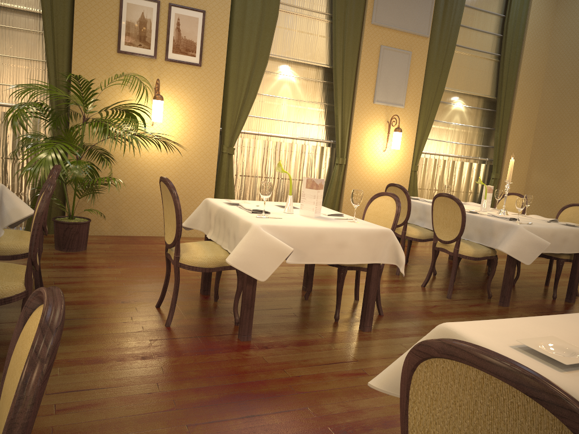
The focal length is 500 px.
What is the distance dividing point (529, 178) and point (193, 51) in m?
5.82

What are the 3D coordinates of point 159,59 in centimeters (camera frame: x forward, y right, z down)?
(558, -144, -175)

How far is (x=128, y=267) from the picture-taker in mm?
4495

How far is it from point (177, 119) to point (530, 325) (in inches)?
192

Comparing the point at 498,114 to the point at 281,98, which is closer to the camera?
the point at 281,98

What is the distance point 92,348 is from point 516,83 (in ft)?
24.6

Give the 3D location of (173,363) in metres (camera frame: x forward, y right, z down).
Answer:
(2.75, -0.64, 0.80)

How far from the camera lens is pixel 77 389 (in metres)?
2.38

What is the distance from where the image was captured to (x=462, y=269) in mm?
5909

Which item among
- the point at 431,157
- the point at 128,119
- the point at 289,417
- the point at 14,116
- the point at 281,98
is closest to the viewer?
the point at 289,417

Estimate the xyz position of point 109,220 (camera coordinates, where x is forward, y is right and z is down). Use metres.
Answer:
(5.66, -2.03, 0.04)

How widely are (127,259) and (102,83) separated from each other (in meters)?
1.99

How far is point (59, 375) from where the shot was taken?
2.48 meters

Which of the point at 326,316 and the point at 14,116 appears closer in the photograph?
the point at 326,316

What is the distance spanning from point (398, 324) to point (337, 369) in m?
1.05

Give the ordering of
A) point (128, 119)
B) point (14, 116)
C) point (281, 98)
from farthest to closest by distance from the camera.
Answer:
point (281, 98), point (128, 119), point (14, 116)

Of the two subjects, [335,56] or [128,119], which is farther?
[335,56]

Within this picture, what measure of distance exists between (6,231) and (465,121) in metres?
6.73

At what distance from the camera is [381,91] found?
685 cm

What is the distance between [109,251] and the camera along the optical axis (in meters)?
4.98

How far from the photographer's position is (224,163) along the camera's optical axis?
614 cm

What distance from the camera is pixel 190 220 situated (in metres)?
3.98

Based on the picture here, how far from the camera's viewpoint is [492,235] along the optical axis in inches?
184
